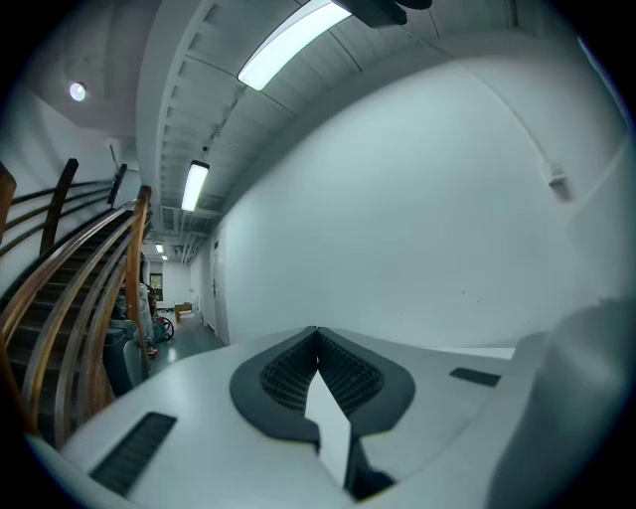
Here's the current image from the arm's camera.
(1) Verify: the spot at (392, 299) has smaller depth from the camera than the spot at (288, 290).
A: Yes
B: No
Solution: A
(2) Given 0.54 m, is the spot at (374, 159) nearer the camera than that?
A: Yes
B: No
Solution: B
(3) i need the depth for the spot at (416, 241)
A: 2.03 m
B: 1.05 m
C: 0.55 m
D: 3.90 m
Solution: C
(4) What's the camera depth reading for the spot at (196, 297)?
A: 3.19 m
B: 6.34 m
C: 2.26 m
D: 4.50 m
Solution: D
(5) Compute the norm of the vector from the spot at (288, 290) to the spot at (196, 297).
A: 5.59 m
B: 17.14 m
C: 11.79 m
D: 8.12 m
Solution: A
